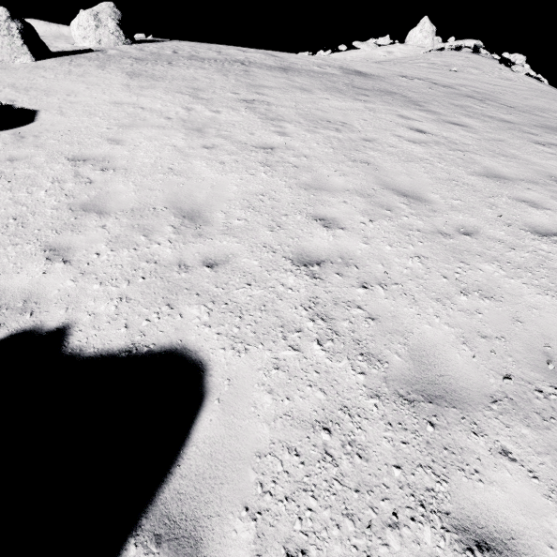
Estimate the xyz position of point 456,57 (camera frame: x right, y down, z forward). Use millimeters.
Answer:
(14728, -18333, 24366)

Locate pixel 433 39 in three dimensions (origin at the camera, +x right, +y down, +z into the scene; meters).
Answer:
(17.56, -27.05, 33.24)

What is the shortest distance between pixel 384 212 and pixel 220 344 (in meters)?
3.75

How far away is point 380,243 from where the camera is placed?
467cm

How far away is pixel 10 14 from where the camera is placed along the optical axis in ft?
42.3

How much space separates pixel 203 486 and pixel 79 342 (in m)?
2.08

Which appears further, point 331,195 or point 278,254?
point 331,195

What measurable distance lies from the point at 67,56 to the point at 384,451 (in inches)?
829

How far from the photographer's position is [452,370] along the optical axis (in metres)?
3.18

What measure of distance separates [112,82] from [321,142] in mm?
9106

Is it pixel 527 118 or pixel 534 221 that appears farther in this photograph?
pixel 527 118

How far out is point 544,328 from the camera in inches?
141

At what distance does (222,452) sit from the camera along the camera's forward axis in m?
2.62

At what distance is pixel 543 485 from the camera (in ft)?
8.13

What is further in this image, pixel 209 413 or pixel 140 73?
pixel 140 73

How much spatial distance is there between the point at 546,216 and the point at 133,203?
7502mm

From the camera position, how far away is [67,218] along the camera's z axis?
5.04 m

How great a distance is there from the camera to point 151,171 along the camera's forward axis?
6.25 metres

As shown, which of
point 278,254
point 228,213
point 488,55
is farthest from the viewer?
point 488,55

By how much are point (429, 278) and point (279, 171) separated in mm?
3807

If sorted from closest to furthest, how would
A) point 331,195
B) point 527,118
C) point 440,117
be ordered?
point 331,195 < point 440,117 < point 527,118

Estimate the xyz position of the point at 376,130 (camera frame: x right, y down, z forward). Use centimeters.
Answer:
(281, -424, 849)

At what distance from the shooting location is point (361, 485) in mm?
2461
